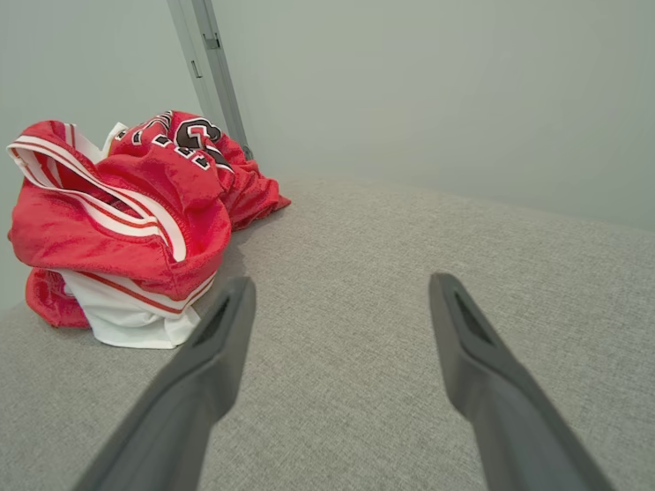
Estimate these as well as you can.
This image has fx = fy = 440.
the point at <60, 416> rearward offset from the point at <537, 435>	19.9 cm
the point at <611, 243> camera depth	32.1 cm
deeper object, the point at <100, 365> vs the point at <440, 146>	the point at <440, 146>
farther target (the point at <36, 441>, the point at <167, 423>)	the point at <36, 441>
3D distance between the point at <60, 416> and the point at <611, 243>	39.7 cm
